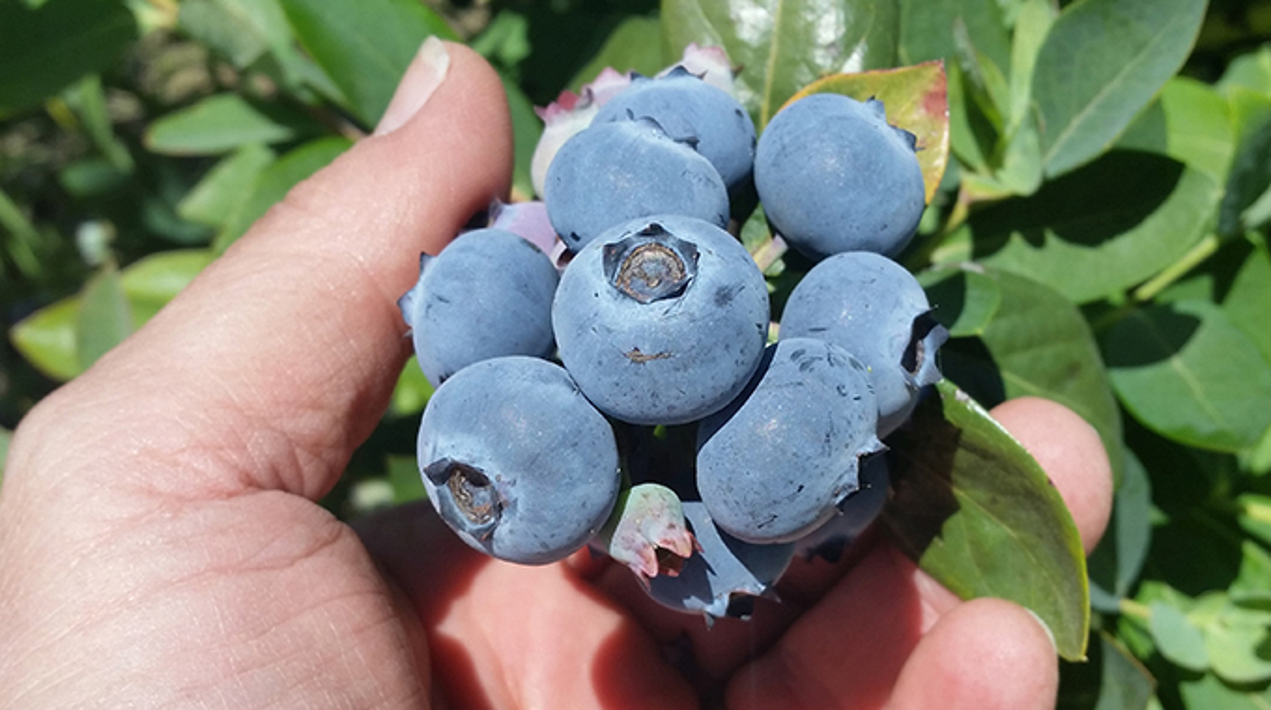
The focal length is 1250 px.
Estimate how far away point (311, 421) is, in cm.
18.8
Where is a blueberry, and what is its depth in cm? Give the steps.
Position in the image: (662, 320)
Opposite edges: (563, 361), (761, 277)
Size in pixels = √((761 - 563)² + (361 - 277)²) = 215 px
Actual size ≈ 2.1 cm
Depth = focal length · actual size / size in pixels = 1250 · 2.1 / 215 = 12.2 cm
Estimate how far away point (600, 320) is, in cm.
12.3
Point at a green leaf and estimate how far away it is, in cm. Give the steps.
Position in the image: (985, 516)
Opposite edges: (911, 421), (1085, 649)
Size in pixels = √((1085 - 911)² + (649 - 421)²) = 287 px
Actual size ≈ 3.8 cm
Depth = focal length · actual size / size in pixels = 1250 · 3.8 / 287 = 16.6 cm
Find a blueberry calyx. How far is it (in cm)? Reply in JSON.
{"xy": [651, 264], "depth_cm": 12.2}
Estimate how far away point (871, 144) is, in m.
0.143
